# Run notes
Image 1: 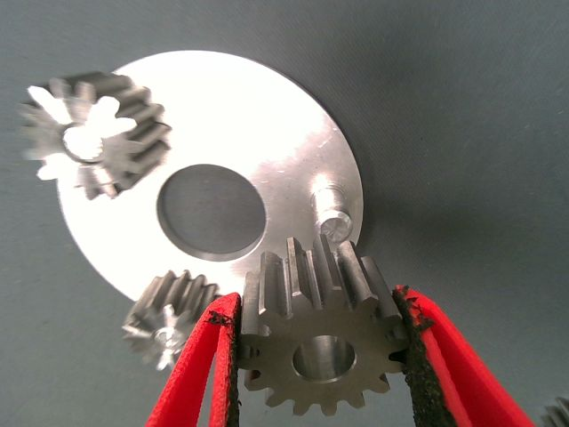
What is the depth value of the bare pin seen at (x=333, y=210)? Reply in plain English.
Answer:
Seen from the camera, the bare pin seen at (x=333, y=210) lies at a depth of 14.1 cm.
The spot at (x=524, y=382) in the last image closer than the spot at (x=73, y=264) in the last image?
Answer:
no
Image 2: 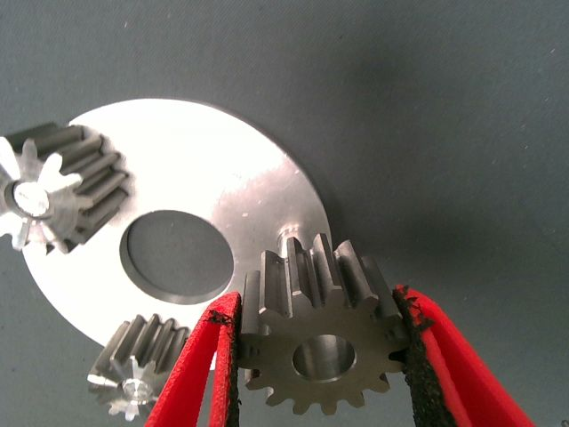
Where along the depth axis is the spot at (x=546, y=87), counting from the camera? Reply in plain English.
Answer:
The distance from the camera to the spot at (x=546, y=87) comes out to 13.3 cm.
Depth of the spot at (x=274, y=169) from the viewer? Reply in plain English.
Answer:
From the lens, the spot at (x=274, y=169) is about 13.8 cm away.
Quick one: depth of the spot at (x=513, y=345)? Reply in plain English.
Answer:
The depth at the spot at (x=513, y=345) is 18.0 cm.
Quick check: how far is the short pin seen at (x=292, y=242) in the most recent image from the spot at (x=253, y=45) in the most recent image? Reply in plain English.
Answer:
Going straight from the short pin seen at (x=292, y=242) in the most recent image to the spot at (x=253, y=45) in the most recent image covers 7.7 cm.
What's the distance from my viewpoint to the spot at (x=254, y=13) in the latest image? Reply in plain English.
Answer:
The distance from the camera to the spot at (x=254, y=13) in the latest image is 12.2 cm.
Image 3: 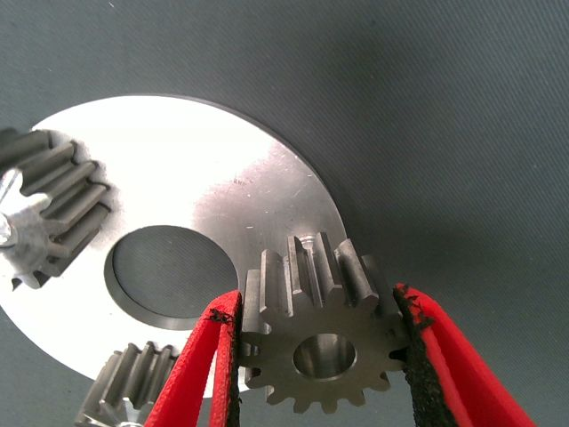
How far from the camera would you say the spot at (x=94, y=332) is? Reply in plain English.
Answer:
The estimated depth of the spot at (x=94, y=332) from the camera is 14.2 cm.
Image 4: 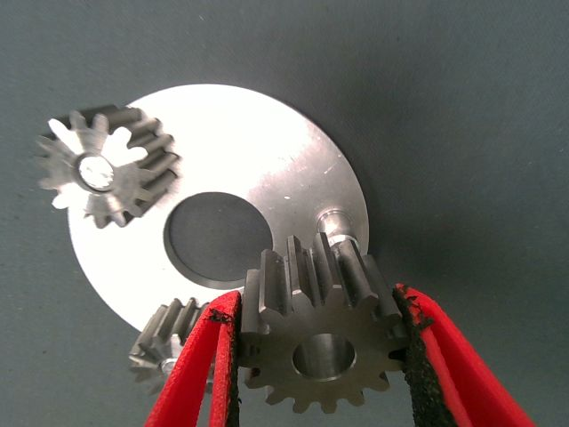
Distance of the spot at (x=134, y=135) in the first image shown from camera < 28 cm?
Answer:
yes
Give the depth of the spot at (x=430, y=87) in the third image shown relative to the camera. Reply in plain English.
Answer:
Looking through the camera, the spot at (x=430, y=87) in the third image shown is about 11.3 cm away.
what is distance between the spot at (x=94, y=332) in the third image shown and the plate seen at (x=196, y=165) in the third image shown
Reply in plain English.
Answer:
The spot at (x=94, y=332) in the third image shown and the plate seen at (x=196, y=165) in the third image shown sit about 8.9 cm from each other.
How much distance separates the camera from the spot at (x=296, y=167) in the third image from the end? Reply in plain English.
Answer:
In camera coordinates, the spot at (x=296, y=167) in the third image from the end has a depth of 13.8 cm.
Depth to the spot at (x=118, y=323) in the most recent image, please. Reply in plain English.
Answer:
The photo places the spot at (x=118, y=323) in the most recent image at a depth of 18.3 cm.
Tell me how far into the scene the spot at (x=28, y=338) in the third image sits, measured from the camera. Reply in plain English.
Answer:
Along the camera's viewing axis, the spot at (x=28, y=338) in the third image is 14.8 cm out.
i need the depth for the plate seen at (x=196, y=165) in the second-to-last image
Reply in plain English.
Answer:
The camera sees the plate seen at (x=196, y=165) in the second-to-last image at a depth of 11.3 cm.
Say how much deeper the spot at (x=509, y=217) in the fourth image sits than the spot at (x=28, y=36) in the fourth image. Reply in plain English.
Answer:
The distance from the camera to the spot at (x=509, y=217) in the fourth image exceeds that to the spot at (x=28, y=36) in the fourth image by 2.7 cm.
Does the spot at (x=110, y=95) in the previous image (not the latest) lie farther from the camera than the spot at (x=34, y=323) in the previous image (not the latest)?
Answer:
no
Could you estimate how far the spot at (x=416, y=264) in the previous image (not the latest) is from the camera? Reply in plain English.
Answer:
Measured from the camera, the spot at (x=416, y=264) in the previous image (not the latest) is 13.9 cm away.
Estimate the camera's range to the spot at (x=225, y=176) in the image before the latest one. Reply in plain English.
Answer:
Seen from the camera, the spot at (x=225, y=176) in the image before the latest one lies at a depth of 11.5 cm.
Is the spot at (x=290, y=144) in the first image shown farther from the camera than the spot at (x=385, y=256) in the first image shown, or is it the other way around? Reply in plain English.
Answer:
Of the spot at (x=290, y=144) in the first image shown and the spot at (x=385, y=256) in the first image shown, the one with the larger depth is the spot at (x=385, y=256) in the first image shown.
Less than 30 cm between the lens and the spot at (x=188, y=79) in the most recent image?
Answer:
yes
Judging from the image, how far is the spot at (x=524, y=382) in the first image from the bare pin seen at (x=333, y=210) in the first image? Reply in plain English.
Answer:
Measured in 3D, the distance from the spot at (x=524, y=382) in the first image to the bare pin seen at (x=333, y=210) in the first image is 17.8 cm.
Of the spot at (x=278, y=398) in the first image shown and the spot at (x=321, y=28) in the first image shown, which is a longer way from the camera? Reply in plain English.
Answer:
Comparing the spot at (x=321, y=28) in the first image shown and the spot at (x=278, y=398) in the first image shown, the more distant object is the spot at (x=321, y=28) in the first image shown.
